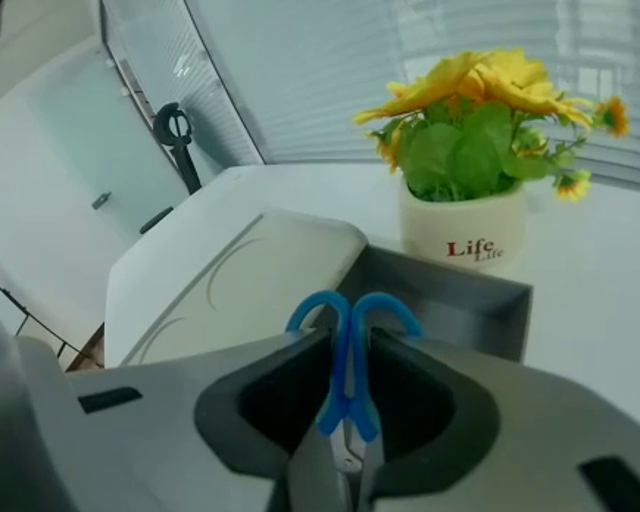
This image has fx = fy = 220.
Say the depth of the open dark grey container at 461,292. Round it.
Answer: Approximately 5 inches
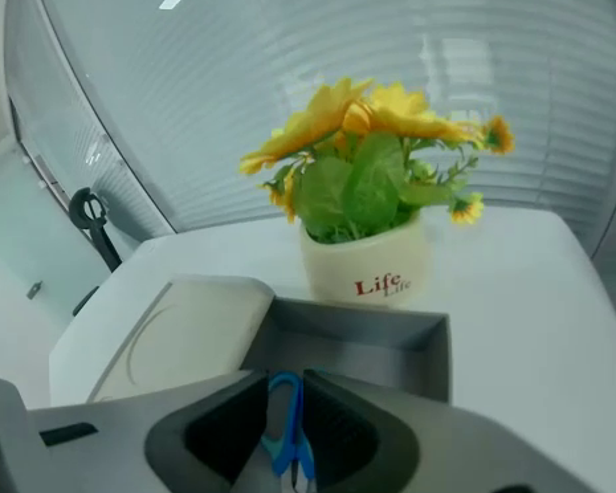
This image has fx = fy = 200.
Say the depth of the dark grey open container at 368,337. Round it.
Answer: Approximately 6 inches
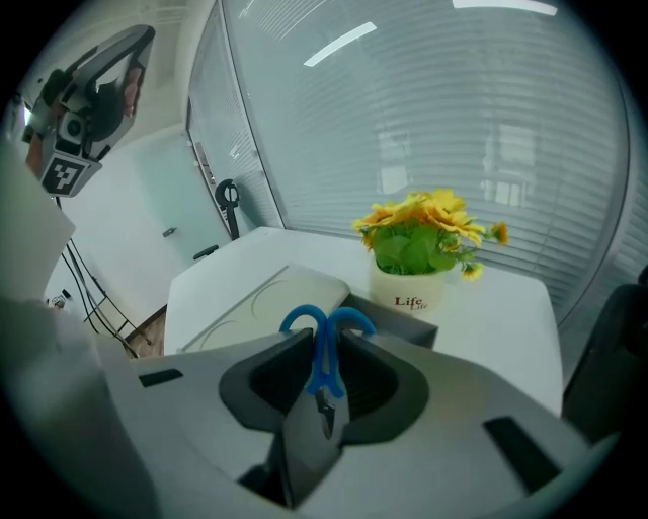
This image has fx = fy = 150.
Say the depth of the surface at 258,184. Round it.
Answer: Approximately 27 inches
